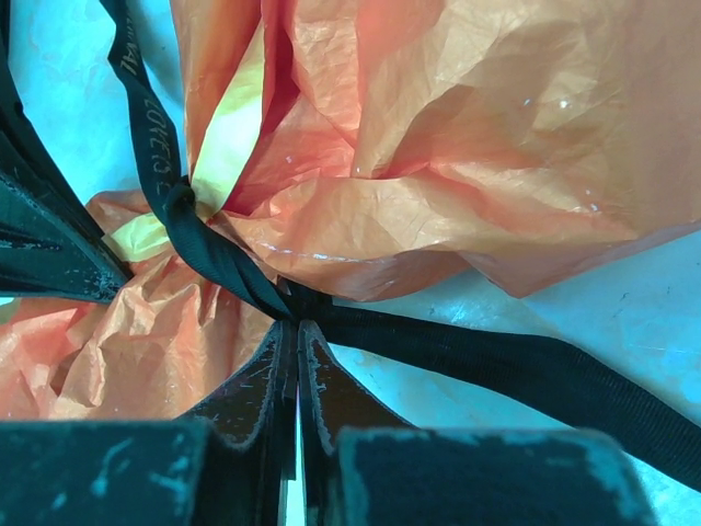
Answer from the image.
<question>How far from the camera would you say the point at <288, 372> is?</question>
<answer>10.3 centimetres</answer>
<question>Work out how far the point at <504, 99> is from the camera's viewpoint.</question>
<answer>7.9 centimetres</answer>
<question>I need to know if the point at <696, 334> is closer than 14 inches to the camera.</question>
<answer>Yep</answer>
